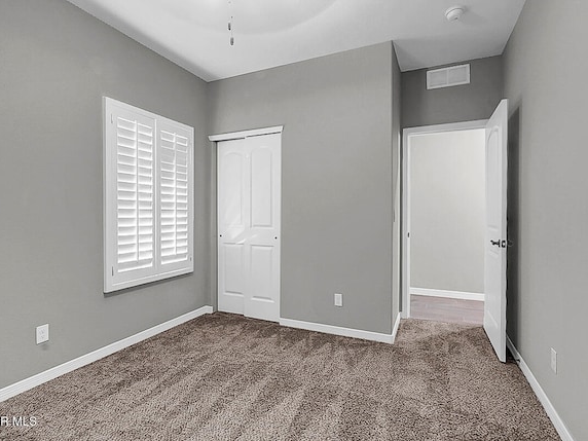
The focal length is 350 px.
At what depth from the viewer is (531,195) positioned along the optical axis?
8.15 feet

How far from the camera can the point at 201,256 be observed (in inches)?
164

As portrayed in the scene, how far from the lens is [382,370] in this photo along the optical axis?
267 cm

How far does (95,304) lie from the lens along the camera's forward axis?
9.39 ft

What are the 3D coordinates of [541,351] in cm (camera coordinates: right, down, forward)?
(159, 84, 226)

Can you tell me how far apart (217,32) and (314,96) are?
1089 millimetres

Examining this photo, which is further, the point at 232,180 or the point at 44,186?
the point at 232,180

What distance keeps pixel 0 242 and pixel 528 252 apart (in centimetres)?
357

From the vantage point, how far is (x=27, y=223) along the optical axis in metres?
2.37

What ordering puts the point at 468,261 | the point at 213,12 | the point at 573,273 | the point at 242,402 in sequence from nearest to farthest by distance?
the point at 573,273, the point at 242,402, the point at 213,12, the point at 468,261

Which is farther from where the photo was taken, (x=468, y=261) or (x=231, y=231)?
(x=468, y=261)

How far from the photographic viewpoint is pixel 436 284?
208 inches

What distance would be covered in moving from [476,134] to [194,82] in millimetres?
3922

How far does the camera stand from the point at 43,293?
248 cm

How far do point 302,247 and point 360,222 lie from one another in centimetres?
67

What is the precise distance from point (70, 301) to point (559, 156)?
3.40 meters

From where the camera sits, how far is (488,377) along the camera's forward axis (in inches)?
100

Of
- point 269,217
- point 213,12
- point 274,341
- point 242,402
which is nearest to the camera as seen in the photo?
point 242,402

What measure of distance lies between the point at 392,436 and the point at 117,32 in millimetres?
3641

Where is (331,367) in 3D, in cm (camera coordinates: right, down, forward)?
(29, 114, 273)

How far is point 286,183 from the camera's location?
148 inches

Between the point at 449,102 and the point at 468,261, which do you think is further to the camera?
the point at 468,261

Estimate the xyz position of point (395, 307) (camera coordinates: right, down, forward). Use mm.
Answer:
(1045, 901, 3634)
